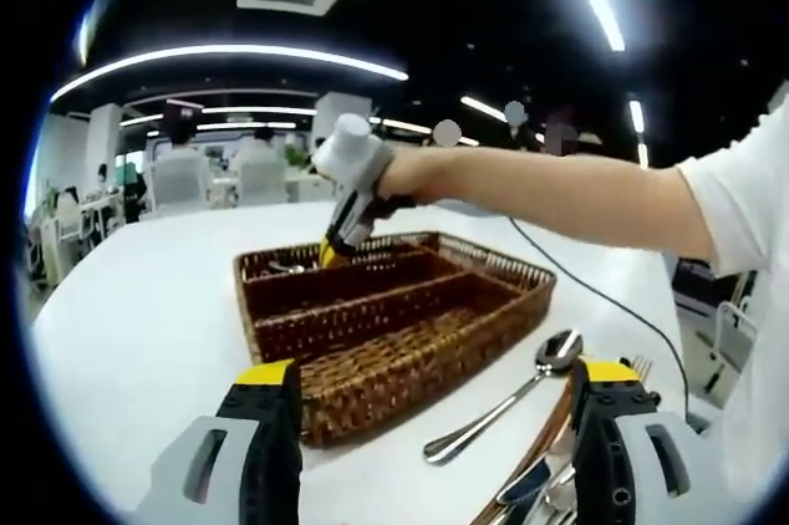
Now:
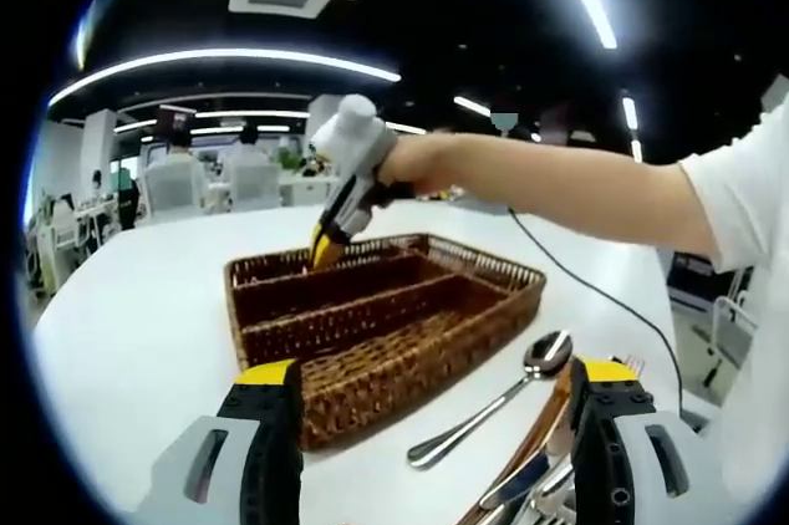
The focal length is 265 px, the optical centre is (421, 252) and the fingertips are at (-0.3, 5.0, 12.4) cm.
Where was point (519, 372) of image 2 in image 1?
[531, 370]
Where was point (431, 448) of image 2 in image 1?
[447, 444]
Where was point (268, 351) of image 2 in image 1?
[280, 346]
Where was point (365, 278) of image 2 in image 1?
[377, 273]
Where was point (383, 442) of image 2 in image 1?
[400, 437]
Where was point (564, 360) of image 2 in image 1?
[574, 358]
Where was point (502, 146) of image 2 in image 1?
[498, 157]
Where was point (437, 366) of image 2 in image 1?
[452, 362]
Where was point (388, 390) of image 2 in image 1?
[405, 385]
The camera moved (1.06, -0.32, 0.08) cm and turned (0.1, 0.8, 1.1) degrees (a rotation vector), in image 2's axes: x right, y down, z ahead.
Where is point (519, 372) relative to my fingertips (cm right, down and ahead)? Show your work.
Same point in image 1: (531, 370)
Lens distortion: too large to triangulate
Depth ~ 21.3 cm
Right of the camera ~ 9.0 cm
Down from the camera ~ 11.0 cm
From the fingertips = (right, down, depth) - fingertips = (9.0, 11.0, 21.3) - (-0.3, 5.0, 12.4) = (9.3, 6.0, 8.9) cm
If I closed now, would that point be between the fingertips? no
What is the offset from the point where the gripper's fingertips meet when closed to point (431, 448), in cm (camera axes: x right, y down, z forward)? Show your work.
Same point in image 1: (447, 444)
Lens distortion: too large to triangulate
Depth ~ 13.7 cm
Right of the camera ~ 0.6 cm
Down from the camera ~ 12.7 cm
From the fingertips = (right, down, depth) - fingertips = (0.6, 12.7, 13.7) - (-0.3, 5.0, 12.4) = (0.9, 7.7, 1.3) cm
If I closed now, would that point be between the fingertips? no
